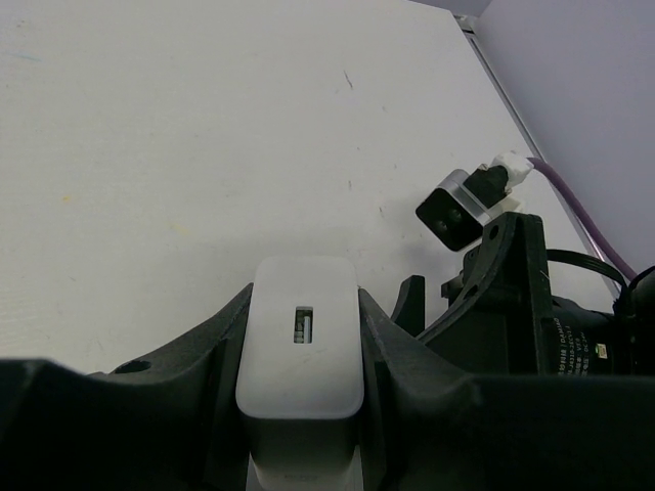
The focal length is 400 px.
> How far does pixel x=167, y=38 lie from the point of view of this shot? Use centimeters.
I'd say 35.1 centimeters.
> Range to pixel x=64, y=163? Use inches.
Close to 10.5 inches.
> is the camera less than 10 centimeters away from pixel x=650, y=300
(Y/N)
N.
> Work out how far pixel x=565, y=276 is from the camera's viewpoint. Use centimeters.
Pixel x=565, y=276 sits about 42.9 centimeters away.
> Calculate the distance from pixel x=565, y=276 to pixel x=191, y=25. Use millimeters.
Estimated: 455 millimeters.
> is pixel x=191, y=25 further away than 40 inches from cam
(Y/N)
N.
